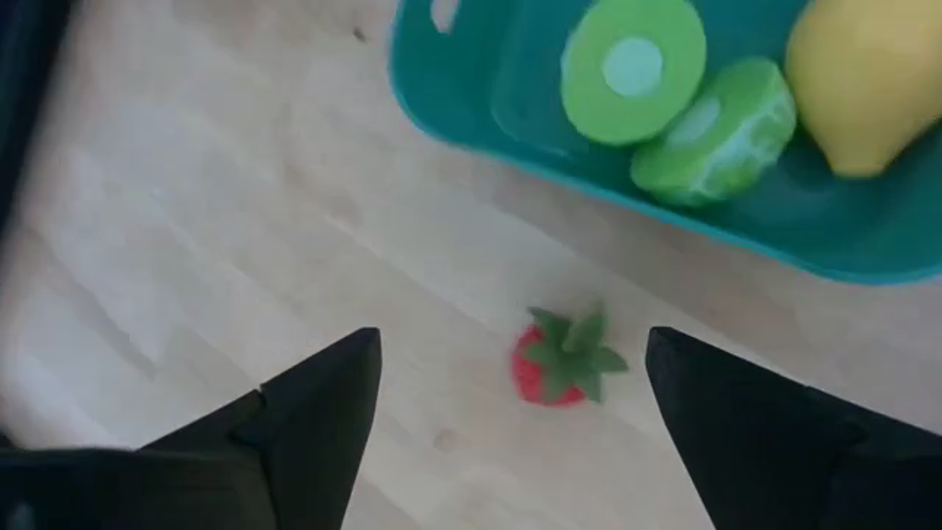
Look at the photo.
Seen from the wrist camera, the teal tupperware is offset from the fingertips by 106 mm right.
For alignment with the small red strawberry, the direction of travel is right.
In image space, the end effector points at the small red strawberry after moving down.
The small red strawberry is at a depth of 157 mm.
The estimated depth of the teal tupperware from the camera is 147 mm.
